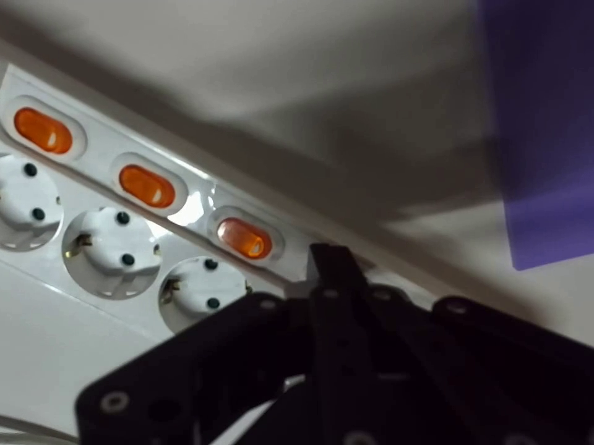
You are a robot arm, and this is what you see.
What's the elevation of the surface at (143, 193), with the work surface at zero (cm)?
3.7 centimetres.
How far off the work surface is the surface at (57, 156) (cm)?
3.7 centimetres.
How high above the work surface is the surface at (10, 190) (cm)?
2.2 centimetres.
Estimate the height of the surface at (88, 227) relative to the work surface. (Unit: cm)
2.4 centimetres.
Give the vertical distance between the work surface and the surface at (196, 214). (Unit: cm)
3.6 centimetres.
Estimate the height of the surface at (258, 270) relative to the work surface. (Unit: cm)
3.6 centimetres.
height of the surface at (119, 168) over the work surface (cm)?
3.6 centimetres.
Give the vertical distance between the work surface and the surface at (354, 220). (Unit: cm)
0.0 centimetres.
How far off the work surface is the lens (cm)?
20.0 centimetres.
